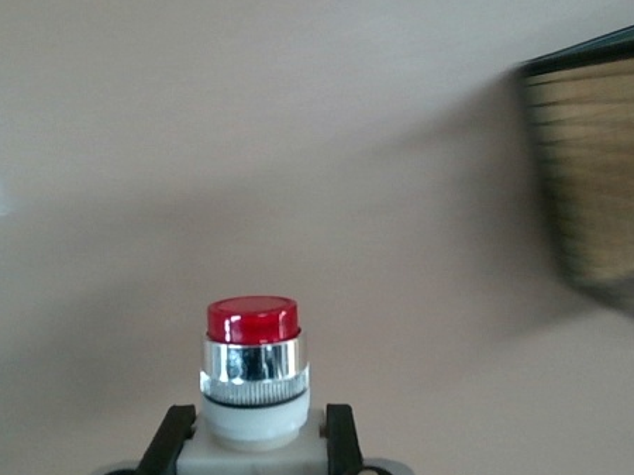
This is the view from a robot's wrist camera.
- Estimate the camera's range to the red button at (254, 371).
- 15.2 cm
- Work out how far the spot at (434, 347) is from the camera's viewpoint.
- 39.2 cm
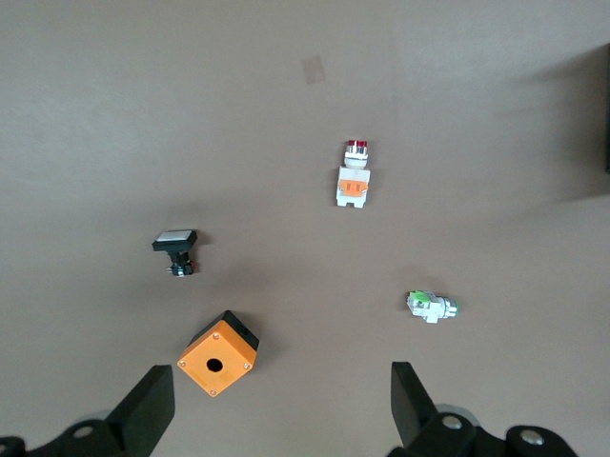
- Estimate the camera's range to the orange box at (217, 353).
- 48.1 cm
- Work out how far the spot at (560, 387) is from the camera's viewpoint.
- 56.0 cm
